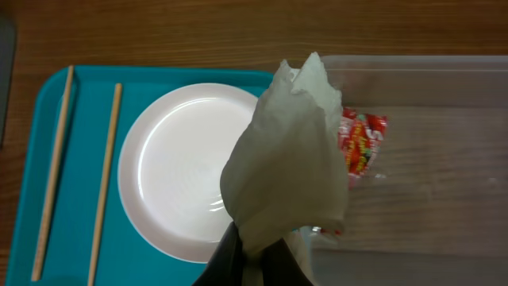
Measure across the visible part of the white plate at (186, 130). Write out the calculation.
Physical span ≈ 17.7 cm
Edge pixels: (161, 251), (197, 84)
Span in the image = √((197 − 161)² + (251 − 84)²) = 171 px
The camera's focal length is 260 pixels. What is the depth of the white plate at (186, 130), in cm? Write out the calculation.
Distance = focal length × physical span ÷ span in the image = 260 × 17.7 ÷ 171 = 26.9 cm
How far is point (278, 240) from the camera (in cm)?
7.9
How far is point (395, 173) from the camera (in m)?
0.28
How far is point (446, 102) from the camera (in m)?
0.28
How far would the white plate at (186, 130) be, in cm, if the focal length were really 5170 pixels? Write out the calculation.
Distance = focal length × physical span ÷ span in the image = 5170 × 17.7 ÷ 171 = 535.1 cm
